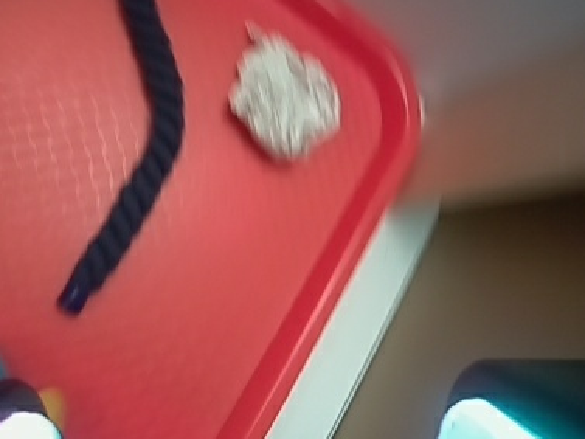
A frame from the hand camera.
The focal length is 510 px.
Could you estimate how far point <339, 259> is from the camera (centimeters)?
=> Maybe 31.6 cm.
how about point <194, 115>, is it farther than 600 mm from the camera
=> No.
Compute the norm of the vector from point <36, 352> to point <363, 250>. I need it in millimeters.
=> Looks like 199 mm.
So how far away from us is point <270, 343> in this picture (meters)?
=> Roughly 0.306 m from the viewpoint.
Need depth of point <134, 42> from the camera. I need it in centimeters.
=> 28.7 cm from the camera.
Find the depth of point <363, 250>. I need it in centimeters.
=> Somewhere near 32.5 cm.
